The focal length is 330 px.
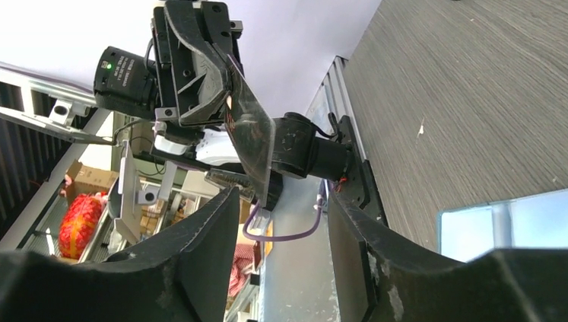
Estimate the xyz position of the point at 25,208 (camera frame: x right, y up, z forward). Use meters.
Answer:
(-2.839, -0.526, 3.603)

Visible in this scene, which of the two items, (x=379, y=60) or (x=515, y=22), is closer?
(x=515, y=22)

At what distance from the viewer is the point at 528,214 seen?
0.734 ft

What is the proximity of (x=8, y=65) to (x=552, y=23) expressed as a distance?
986mm

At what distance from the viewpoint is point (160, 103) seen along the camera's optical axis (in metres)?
0.349

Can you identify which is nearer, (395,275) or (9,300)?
(9,300)

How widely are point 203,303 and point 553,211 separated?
0.229 m

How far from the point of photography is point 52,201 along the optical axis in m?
3.669

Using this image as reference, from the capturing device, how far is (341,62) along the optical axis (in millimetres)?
725

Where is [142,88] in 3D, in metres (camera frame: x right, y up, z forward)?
(-0.142, 0.073, 0.330)

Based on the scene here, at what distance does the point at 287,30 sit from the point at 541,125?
0.546m

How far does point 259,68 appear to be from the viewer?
2.481 ft

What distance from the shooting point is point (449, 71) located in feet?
1.188

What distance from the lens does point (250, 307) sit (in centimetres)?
87.6

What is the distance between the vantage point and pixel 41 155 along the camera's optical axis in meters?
3.626

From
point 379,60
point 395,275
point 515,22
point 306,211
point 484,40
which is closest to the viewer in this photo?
point 395,275

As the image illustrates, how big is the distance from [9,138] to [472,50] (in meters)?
3.974

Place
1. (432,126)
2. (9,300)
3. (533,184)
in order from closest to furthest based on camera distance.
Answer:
1. (9,300)
2. (533,184)
3. (432,126)

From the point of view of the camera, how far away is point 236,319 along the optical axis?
0.946 metres

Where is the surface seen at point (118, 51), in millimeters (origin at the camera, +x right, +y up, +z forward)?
(-165, 110, 327)

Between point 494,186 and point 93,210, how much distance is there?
3.660m

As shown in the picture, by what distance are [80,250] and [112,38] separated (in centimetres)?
305.4

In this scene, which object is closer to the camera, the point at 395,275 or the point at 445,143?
the point at 395,275
